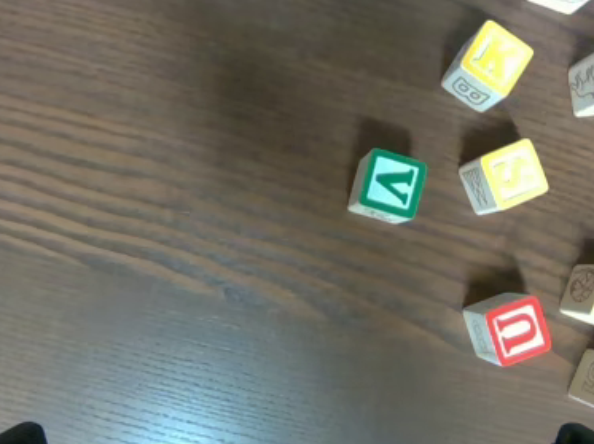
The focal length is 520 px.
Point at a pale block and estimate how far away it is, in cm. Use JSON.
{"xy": [389, 183], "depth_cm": 26.3}
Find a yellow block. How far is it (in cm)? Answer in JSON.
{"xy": [499, 56], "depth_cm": 26.6}
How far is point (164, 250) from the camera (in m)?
0.285
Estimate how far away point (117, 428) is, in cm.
28.5
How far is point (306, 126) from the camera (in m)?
0.290
